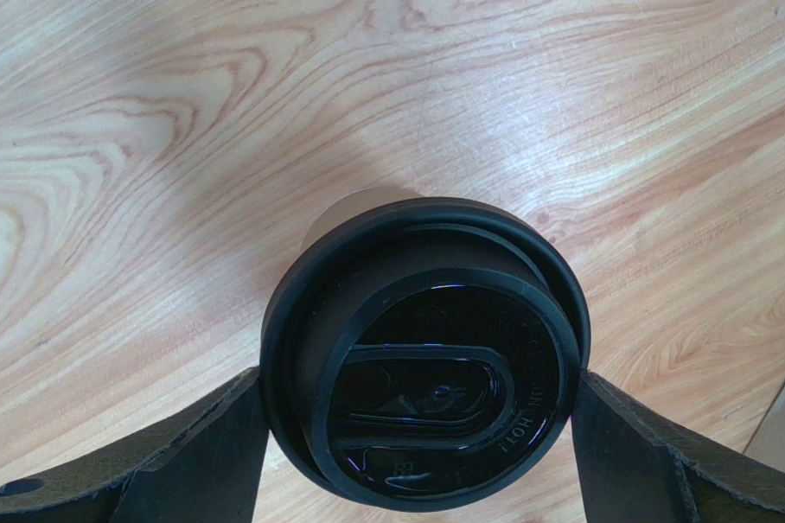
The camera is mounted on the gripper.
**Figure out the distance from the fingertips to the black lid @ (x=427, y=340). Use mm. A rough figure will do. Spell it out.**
twenty-six millimetres

